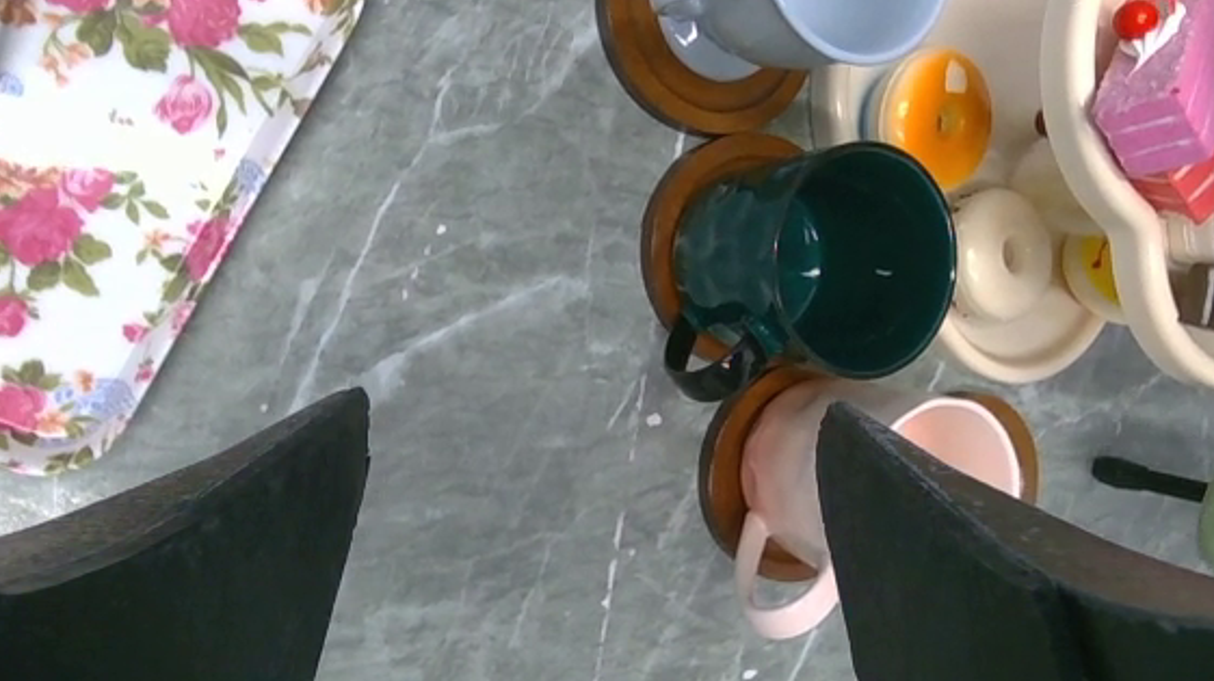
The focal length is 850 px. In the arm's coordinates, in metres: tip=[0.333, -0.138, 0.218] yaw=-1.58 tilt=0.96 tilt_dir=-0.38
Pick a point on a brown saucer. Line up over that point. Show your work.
Brown saucer: at (702, 104)
Spot straight below the gripper: (376, 351)
Error right in the picture: about 0.137 m
Error up in the picture: about 0.107 m
Picture right, in the arm's axes = (cos(yaw), sin(yaw)) = (cos(-1.58), sin(-1.58)) = (-0.009, -1.000)
Picture up, in the arm's axes = (-sin(yaw), cos(yaw)) = (1.000, -0.009)
Move = error right * picture right + error up * picture up = 0.137 * (-0.009, -1.000) + 0.107 * (1.000, -0.009) = (0.106, -0.138) m
Goal = tip + move = (0.333, -0.138) + (0.106, -0.138) = (0.439, -0.276) m
Length of the move = sqrt(0.106^2 + (-0.138)^2) = 0.174 m
Lined up before the move (within 0.02 m)? 0.174 >= 0.02, so no
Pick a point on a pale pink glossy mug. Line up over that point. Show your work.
Pale pink glossy mug: at (957, 429)
Spot straight below the gripper: (376, 351)
Error right in the picture: about 0.224 m
Error up in the picture: about -0.033 m
Picture right, in the arm's axes = (cos(yaw), sin(yaw)) = (cos(-1.58), sin(-1.58)) = (-0.009, -1.000)
Picture up, in the arm's axes = (-sin(yaw), cos(yaw)) = (1.000, -0.009)
Move = error right * picture right + error up * picture up = 0.224 * (-0.009, -1.000) + (-0.033) * (1.000, -0.009) = (-0.035, -0.224) m
Goal = tip + move = (0.333, -0.138) + (-0.035, -0.224) = (0.298, -0.362) m
Length of the move = sqrt((-0.035)^2 + (-0.224)^2) = 0.227 m
Lined up before the move (within 0.02 m)? 0.227 >= 0.02, so no
